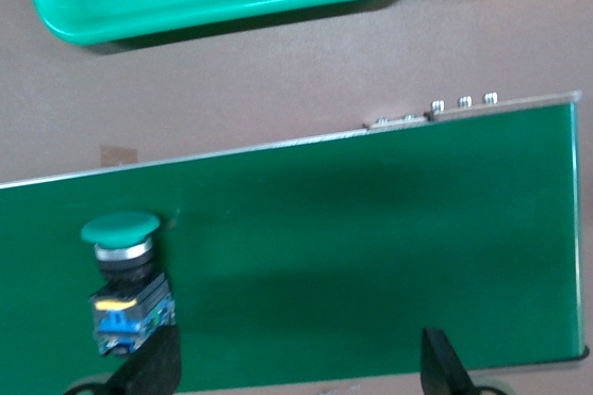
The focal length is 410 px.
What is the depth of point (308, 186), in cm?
23.3
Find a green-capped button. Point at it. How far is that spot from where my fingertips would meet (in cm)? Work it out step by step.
Where the fingertips would meet: pixel (304, 339), depth: about 16.4 cm
Green-capped button: pixel (117, 230), depth: about 23.2 cm
Ahead = object depth - fingertip depth = 23.2 - 16.4 = 6.8 cm
Right of the fingertips: about -11.1 cm
Down from the fingertips: about -3.6 cm
Distance = sqrt(ahead^2 + right^2 + down^2) = sqrt(6.8^2 + (-11.1)^2 + (-3.6)^2) = 13.5 cm
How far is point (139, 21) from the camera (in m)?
0.266
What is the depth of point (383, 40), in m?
0.280
